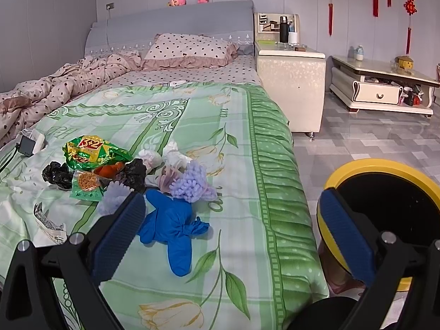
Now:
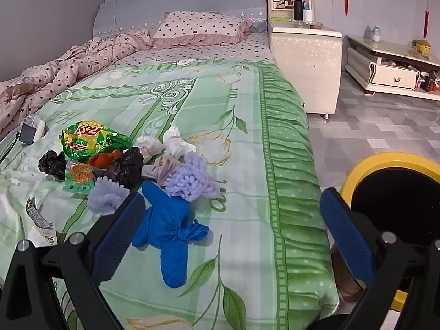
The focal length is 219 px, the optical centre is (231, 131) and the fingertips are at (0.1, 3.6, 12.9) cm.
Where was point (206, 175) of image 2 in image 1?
[205, 181]
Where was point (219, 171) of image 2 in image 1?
[215, 179]
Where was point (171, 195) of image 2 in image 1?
[175, 198]
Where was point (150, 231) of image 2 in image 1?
[157, 229]
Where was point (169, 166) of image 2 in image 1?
[171, 174]
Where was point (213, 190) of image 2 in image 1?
[211, 194]
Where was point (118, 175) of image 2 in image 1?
[124, 183]
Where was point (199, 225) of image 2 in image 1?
[201, 222]
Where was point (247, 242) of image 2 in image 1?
[243, 236]
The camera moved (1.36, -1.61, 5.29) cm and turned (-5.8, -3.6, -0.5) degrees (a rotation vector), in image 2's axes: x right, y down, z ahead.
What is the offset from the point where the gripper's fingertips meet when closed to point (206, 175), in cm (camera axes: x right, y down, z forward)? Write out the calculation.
Same point in image 1: (205, 181)
Lens distortion: small
Corrected for the turn = (205, 181) rotated by (5.8, 3.6, 0.5) degrees = (219, 158)
Shift in y = 158 - 175 = -17 px
Pixels from centre = 158 - 131 = 27 px
Depth = (focal length * move down - pixels from centre * move ahead) / shift = (219 * (-1.61) - 27 * 5.29) / (-17) = (-352.59 - 142.83) / (-17) = -495.42 / (-17) = 29.1 cm
Right of the camera = (x - centre x) * depth / focal length = (206 - 231) * 29.1 / 219 = -3.3 cm
Down from the camera = (y - centre y) * depth / focal length = (175 - 131) * 29.1 / 219 = 5.8 cm
From the fingertips = (right, down, depth) - fingertips = (-3.3, 5.8, 29.1) - (0.1, 3.6, 12.9) = (-3.4, 2.2, 16.2) cm
If I closed now, would that point be between the fingertips? no
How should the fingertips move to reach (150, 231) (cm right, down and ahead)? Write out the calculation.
Same point in image 1: (157, 229)
Lens distortion: noticeable, but triangulation still works here
Corrected for the turn = (157, 229) rotated by (5.8, 3.6, 0.5) degrees = (174, 201)
Shift in y = 201 - 231 = -30 px
Pixels from centre = 201 - 131 = 70 px
Depth = (focal length * move down - pixels from centre * move ahead) / shift = (219 * (-1.61) - 70 * 5.29) / (-30) = (-352.59 - 370.3) / (-30) = -722.89 / (-30) = 24.1 cm
Right of the camera ~ -10.3 cm
Down from the camera ~ 12.6 cm
From the fingertips = (right, down, depth) - fingertips = (-10.3, 12.6, 24.1) - (0.1, 3.6, 12.9) = (-10.4, 9.0, 11.2) cm
If I closed now, would that point be between the fingertips? no
